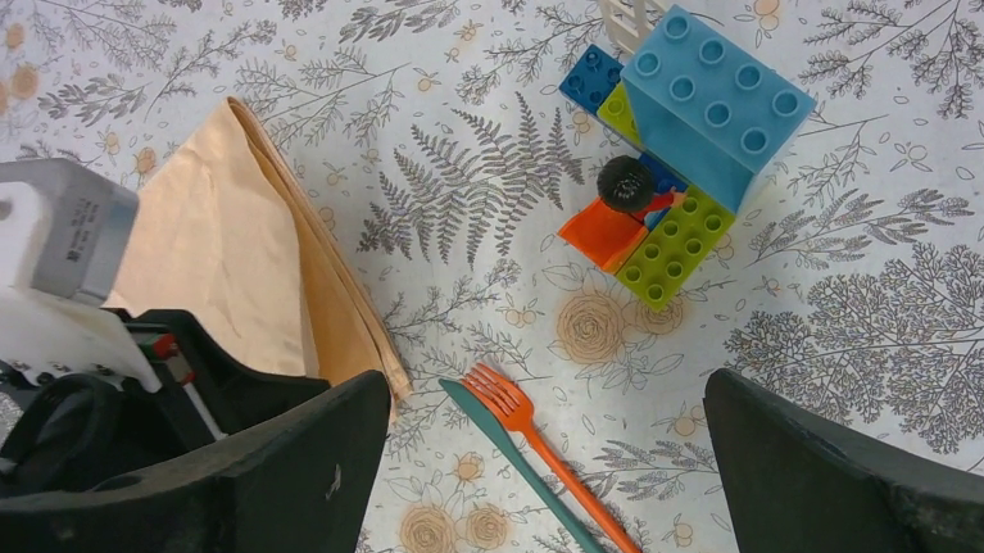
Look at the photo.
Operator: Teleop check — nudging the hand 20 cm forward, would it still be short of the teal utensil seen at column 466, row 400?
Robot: no
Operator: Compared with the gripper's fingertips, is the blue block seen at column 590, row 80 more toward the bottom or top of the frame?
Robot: The blue block seen at column 590, row 80 is nearer the top of the frame than the gripper's fingertips.
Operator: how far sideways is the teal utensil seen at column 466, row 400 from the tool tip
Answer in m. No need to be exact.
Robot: 0.05 m left, more or less.
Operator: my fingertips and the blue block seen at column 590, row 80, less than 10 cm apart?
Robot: no
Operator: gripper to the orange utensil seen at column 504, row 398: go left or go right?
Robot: For the orange utensil seen at column 504, row 398, it's left.
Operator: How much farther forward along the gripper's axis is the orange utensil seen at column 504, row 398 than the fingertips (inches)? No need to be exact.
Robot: Around 4 in to go.
